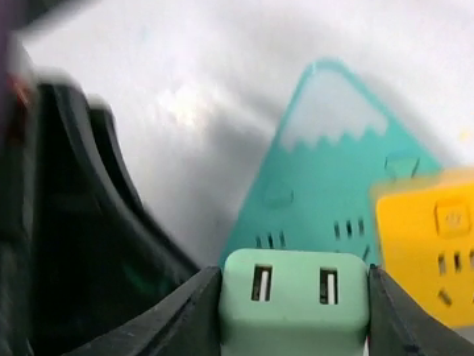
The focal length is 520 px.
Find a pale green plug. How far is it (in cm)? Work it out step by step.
Location: (294, 306)
Opposite edges: (221, 321), (367, 328)
Size in the image = √((367 − 221)² + (328 − 321)²) = 146 px
True size ≈ 3.7 cm
Depth = focal length × true size / size in the image = 520 × 3.7 / 146 = 13.2 cm
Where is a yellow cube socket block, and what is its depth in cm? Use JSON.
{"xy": [452, 227], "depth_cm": 20.4}
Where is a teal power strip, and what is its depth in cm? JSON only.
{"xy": [341, 144], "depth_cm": 26.5}
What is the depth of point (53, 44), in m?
0.33
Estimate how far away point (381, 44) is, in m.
0.31
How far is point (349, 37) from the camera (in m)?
0.31
